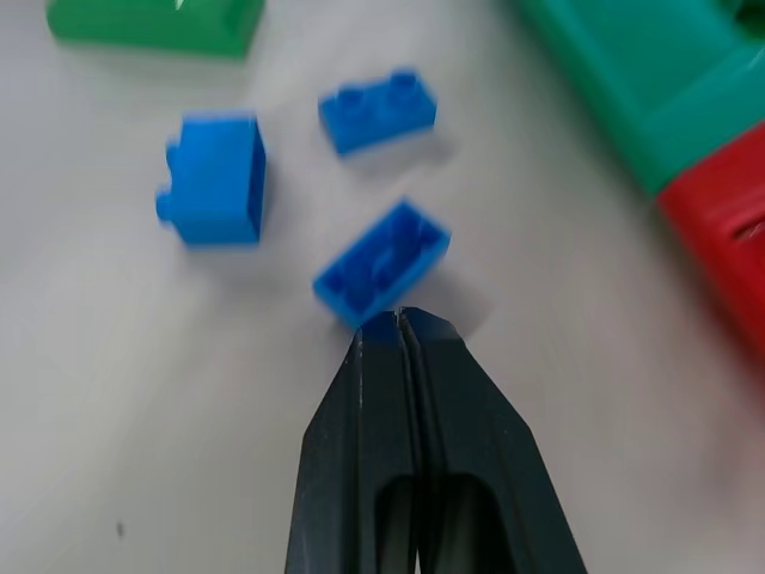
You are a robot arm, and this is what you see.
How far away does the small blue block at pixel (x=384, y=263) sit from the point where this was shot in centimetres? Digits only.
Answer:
11
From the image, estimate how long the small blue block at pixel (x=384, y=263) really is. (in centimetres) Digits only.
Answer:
3
